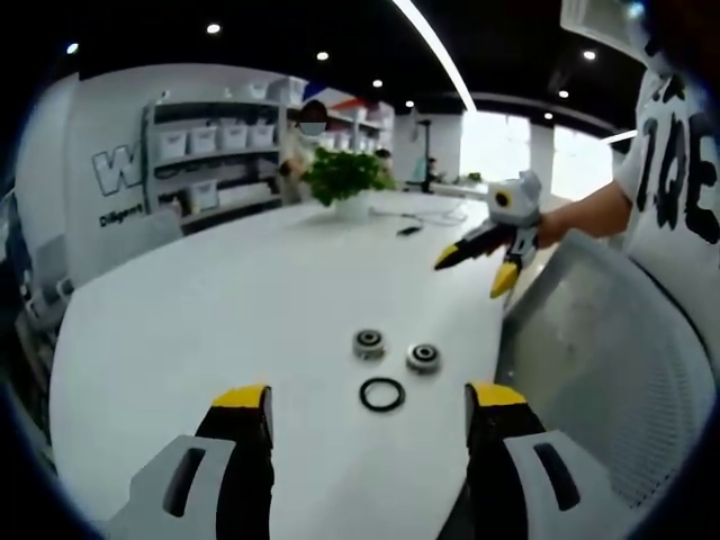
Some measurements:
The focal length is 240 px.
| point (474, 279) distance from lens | 48.7 centimetres |
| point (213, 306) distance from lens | 38.3 centimetres |
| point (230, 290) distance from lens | 43.9 centimetres |
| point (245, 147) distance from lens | 185.4 centimetres |
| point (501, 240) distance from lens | 32.1 centimetres |
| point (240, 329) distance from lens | 33.3 centimetres |
